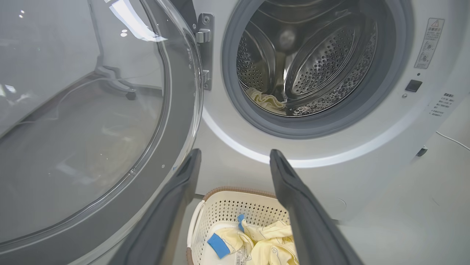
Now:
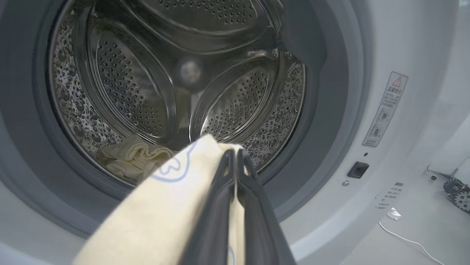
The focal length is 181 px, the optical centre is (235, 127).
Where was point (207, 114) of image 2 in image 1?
[298, 71]
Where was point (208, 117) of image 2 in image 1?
[298, 73]
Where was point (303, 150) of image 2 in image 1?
[374, 77]
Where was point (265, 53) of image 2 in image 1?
[351, 11]
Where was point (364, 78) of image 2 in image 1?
[407, 24]
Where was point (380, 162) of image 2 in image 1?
[432, 79]
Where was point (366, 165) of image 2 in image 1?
[420, 82]
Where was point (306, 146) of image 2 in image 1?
[376, 74]
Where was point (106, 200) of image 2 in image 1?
[257, 108]
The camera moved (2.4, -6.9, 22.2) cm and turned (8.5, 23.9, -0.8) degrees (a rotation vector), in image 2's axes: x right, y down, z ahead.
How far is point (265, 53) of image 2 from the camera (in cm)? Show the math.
In image 1: (351, 11)
Lens distortion: small
With the camera's turn undone = (351, 11) rotated by (-8.5, -23.9, 0.8) degrees = (260, 60)
Shift in y = 60 - 53 = 7 px, too small to triangulate
Depth by eye ≈ 47.0 cm
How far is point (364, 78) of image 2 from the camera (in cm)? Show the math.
In image 1: (407, 24)
Lens distortion: too large to triangulate
Depth by eye ≈ 15.6 cm
